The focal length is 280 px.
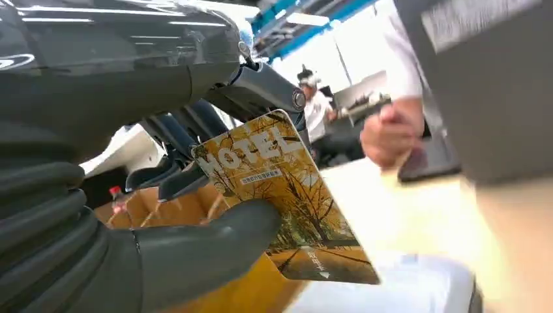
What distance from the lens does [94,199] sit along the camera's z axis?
98.2 centimetres

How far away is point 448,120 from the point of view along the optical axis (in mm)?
233

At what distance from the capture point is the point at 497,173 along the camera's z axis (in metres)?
0.24

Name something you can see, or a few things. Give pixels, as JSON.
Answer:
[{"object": "yellow card", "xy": [287, 202]}]

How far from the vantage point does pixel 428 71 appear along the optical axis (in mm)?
222
